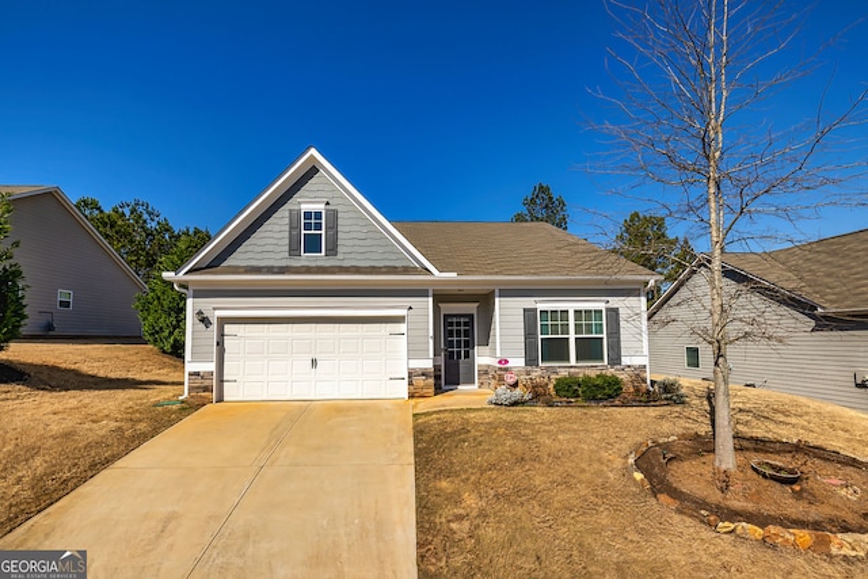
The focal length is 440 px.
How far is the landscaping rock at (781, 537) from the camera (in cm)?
458.6
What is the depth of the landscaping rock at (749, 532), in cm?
471.1
